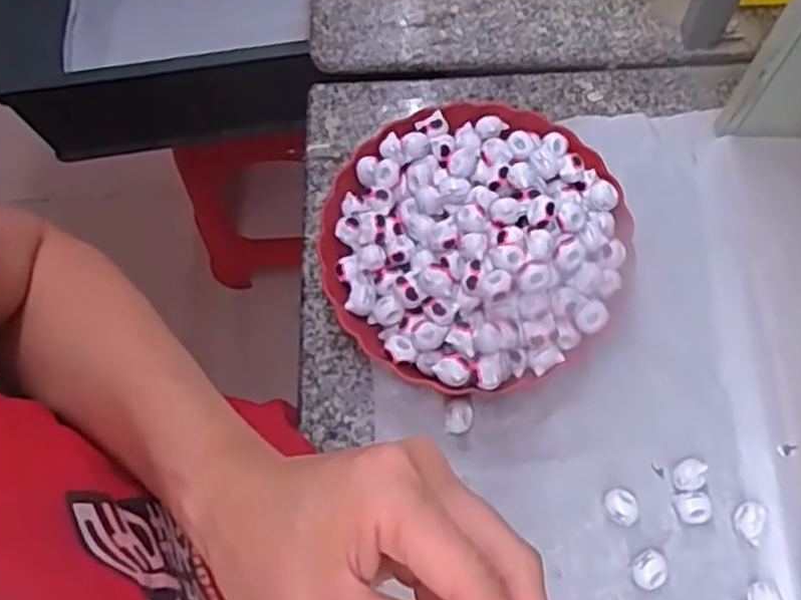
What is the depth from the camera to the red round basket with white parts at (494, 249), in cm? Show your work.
Edges: (318, 246), (632, 246)
Actual span across the line of sight ≈ 25.3 cm
Span in the image = 632 − 318 = 314 px
Focal length ≈ 730 px
Distance from the camera = focal length × actual span / span in the image = 730 × 25.3 / 314 = 58.8 cm
